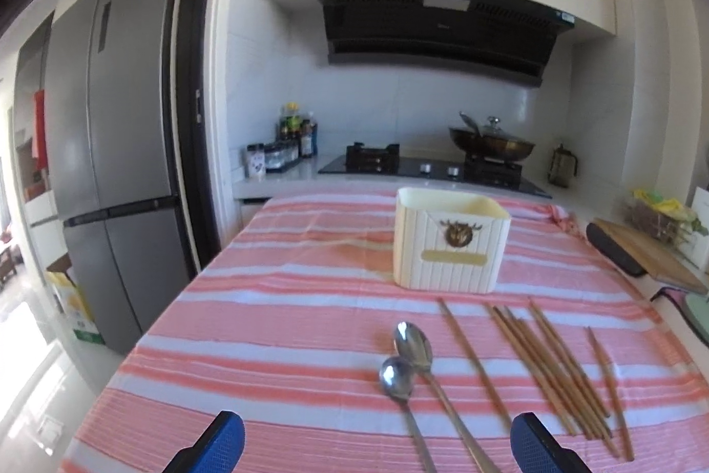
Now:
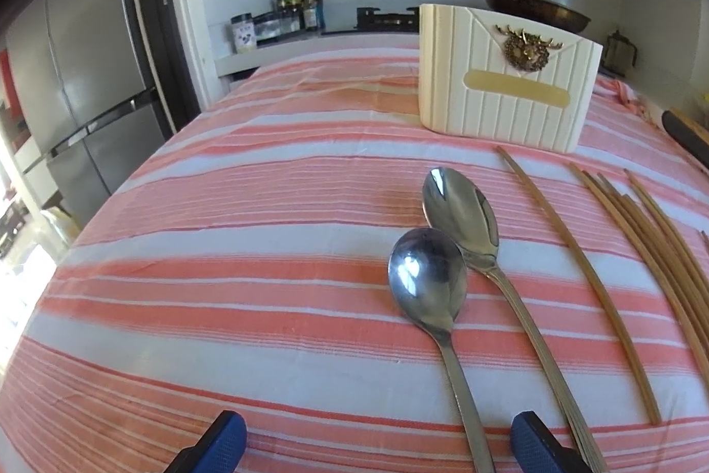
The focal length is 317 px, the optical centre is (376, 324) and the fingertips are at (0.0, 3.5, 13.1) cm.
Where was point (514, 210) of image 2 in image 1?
[443, 341]
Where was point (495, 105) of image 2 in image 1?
[439, 270]
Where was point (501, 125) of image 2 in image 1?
[443, 282]
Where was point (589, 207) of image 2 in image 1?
[491, 331]
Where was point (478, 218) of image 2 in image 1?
[421, 349]
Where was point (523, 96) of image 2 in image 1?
[457, 262]
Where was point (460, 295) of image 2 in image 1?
[411, 385]
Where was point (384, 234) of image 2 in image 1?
[376, 357]
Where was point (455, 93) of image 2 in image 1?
[415, 265]
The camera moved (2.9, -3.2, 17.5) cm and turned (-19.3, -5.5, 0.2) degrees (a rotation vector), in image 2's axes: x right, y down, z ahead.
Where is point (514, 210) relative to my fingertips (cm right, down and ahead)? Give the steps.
Match in image 1: (443, 341)
Lens distortion: too large to triangulate
Estimated depth ≈ 17.8 cm
Right of the camera ≈ 8.8 cm
Down from the camera ≈ -7.2 cm
Offset = (right, down, depth) − fingertips = (8.8, -7.2, 17.8) − (0.0, 3.5, 13.1) = (8.8, -10.7, 4.7) cm
If I closed now, would that point be between the fingertips? no
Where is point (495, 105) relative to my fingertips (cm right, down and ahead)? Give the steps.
Match in image 1: (439, 270)
Lens distortion: too large to triangulate
Estimated depth ≈ 20.7 cm
Right of the camera ≈ 10.0 cm
Down from the camera ≈ -18.5 cm
Offset = (right, down, depth) − fingertips = (10.0, -18.5, 20.7) − (0.0, 3.5, 13.1) = (10.0, -22.0, 7.6) cm
If I closed now, would that point be between the fingertips? no
